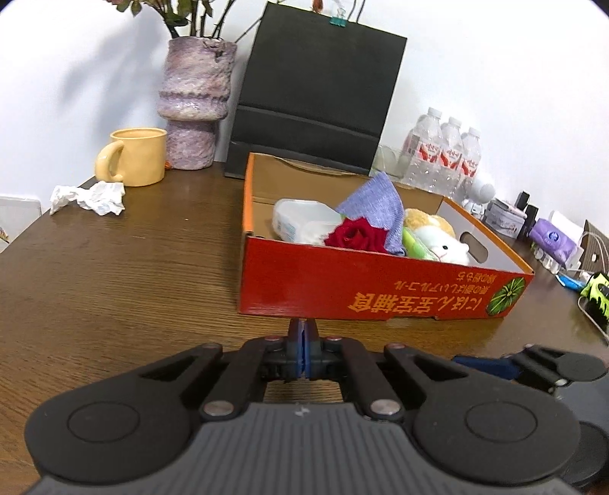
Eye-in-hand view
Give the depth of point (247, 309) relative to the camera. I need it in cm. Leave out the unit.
21.3

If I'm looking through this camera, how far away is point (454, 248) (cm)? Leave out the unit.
29.6

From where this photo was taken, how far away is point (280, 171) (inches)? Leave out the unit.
15.0

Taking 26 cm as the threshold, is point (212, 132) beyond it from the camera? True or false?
True.

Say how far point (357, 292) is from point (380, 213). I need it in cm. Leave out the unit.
11.4

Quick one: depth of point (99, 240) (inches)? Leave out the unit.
9.7

